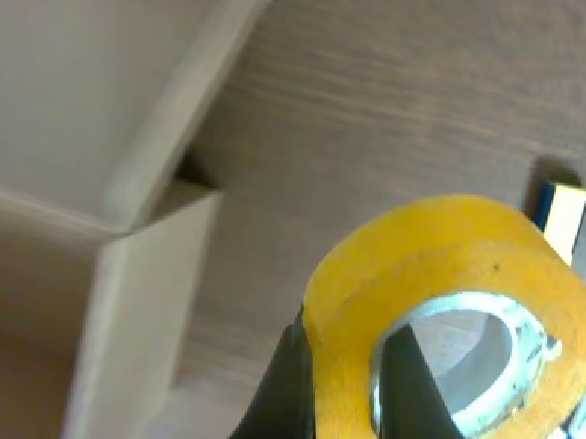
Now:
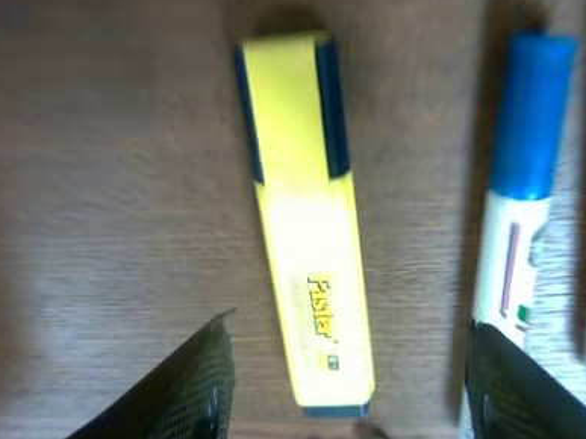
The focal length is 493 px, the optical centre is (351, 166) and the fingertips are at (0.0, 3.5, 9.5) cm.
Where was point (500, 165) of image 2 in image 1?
out of view
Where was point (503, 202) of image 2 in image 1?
out of view
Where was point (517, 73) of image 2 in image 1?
out of view
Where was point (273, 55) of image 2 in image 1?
[569, 193]
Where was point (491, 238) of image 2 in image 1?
out of view
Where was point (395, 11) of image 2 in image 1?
out of view
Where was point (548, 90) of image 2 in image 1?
out of view
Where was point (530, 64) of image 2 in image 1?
out of view
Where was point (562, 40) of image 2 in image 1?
out of view
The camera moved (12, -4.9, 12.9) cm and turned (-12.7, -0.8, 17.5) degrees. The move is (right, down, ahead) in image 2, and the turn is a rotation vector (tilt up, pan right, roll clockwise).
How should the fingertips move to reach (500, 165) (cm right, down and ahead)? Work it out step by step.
Match in image 1: out of view, so can't triangulate
Estimated depth: about 12.1 cm
Right of the camera = (x - centre x) * depth / focal length = (500 - 351) * 12.1 / 493 = 3.7 cm
Down from the camera = (y - centre y) * depth / focal length = (165 - 166) * 12.1 / 493 = 0.0 cm
Offset = (right, down, depth) - fingertips = (3.7, 0.0, 12.1) - (0.0, 3.5, 9.5) = (3.7, -3.5, 2.6) cm
Between the fingers? no
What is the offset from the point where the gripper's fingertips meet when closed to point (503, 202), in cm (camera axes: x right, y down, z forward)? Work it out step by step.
Match in image 1: out of view, so can't triangulate
Estimated depth: about 12.2 cm
Right of the camera = (x - centre x) * depth / focal length = (503 - 351) * 12.2 / 493 = 3.8 cm
Down from the camera = (y - centre y) * depth / focal length = (202 - 166) * 12.2 / 493 = 0.9 cm
Offset = (right, down, depth) - fingertips = (3.8, 0.9, 12.2) - (0.0, 3.5, 9.5) = (3.8, -2.6, 2.7) cm
Between the fingers? no
